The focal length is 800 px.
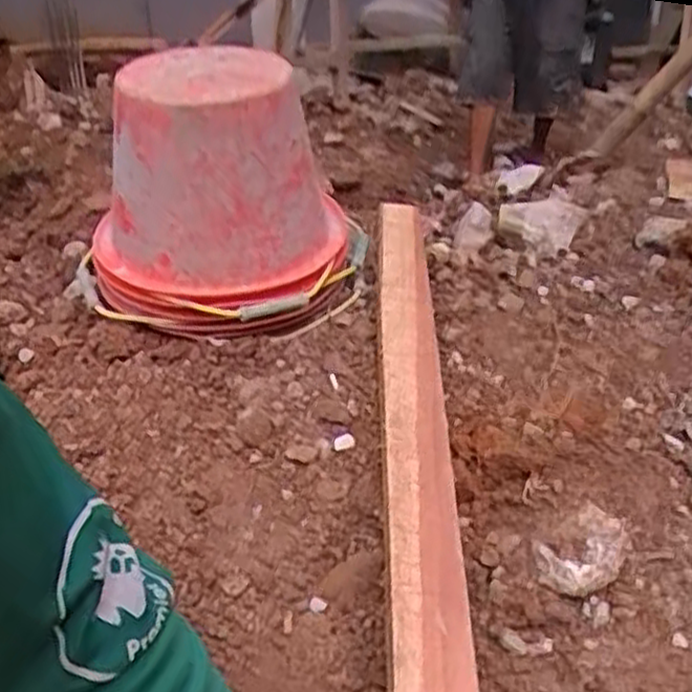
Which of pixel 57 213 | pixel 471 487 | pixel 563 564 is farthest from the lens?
pixel 57 213

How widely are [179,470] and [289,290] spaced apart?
236mm

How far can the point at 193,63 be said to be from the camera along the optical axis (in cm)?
87.0

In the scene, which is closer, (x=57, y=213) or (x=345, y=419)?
(x=345, y=419)

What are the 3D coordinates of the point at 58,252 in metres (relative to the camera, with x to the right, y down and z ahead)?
(-0.409, -0.134, 1.140)

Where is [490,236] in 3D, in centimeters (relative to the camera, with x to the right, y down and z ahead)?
(18.8, -14.3, 104.0)

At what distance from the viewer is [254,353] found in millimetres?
873

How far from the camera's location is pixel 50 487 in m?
0.312

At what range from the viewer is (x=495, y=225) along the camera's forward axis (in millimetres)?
1062

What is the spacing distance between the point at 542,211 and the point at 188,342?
0.478 m

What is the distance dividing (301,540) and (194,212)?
344 mm

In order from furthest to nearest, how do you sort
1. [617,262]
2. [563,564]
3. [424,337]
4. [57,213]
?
[57,213], [617,262], [424,337], [563,564]

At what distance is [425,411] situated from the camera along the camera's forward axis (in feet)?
2.427

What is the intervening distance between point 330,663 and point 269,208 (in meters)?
0.448

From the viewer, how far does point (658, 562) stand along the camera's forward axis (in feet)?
2.230

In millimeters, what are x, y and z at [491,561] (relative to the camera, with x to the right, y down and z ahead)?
(125, 185, 685)

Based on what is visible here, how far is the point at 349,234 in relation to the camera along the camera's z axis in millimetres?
1006

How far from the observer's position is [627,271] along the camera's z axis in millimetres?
947

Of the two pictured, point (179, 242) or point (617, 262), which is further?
point (617, 262)

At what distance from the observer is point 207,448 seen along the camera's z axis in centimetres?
76.0

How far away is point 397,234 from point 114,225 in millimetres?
339

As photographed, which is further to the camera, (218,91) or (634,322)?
(634,322)

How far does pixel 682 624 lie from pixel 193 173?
606 millimetres
